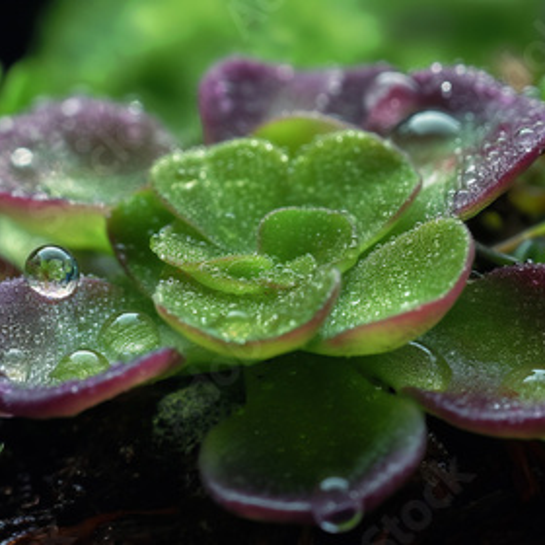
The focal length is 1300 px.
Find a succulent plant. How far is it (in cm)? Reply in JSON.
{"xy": [271, 275], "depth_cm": 10.0}
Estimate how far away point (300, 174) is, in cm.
11.0
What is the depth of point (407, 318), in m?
0.090
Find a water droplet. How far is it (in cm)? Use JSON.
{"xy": [538, 386], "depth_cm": 9.3}
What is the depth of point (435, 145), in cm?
11.4
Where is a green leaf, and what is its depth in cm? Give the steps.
Pixel: (312, 444)
Opposite edges: (199, 462), (423, 427)
Size in the image = sqrt((423 - 199)^2 + (462 - 427)^2) = 227 px
True size ≈ 1.6 cm
Depth = focal length * true size / size in the image = 1300 * 1.6 / 227 = 9.2 cm
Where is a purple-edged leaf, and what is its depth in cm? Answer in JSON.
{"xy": [53, 347], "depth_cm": 9.9}
